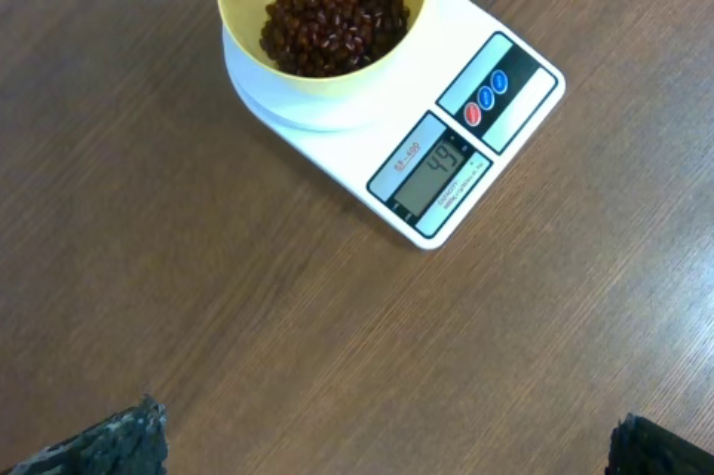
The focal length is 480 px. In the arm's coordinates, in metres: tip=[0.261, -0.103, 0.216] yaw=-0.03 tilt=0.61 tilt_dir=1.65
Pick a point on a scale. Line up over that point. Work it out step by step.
Scale: at (460, 156)
Where the gripper would land: (419, 370)
Gap right in the picture ~ 0.028 m
Gap up in the picture ~ 0.140 m
Picture right, in the arm's axes = (cos(yaw), sin(yaw)) = (cos(-0.03), sin(-0.03)) = (1.000, -0.030)
Picture up, in the arm's axes = (-sin(yaw), cos(yaw)) = (0.030, 1.000)
Move = gap right * picture right + gap up * picture up = 0.028 * (1.000, -0.030) + 0.140 * (0.030, 1.000) = (0.032, 0.139) m
New position = tip + move = (0.261, -0.103) + (0.032, 0.139) = (0.293, 0.036) m
Length of the move = sqrt(0.032**2 + 0.139**2) = 0.143 m
Lined up before the move (within 0.02 m)? 0.143 >= 0.02, so no
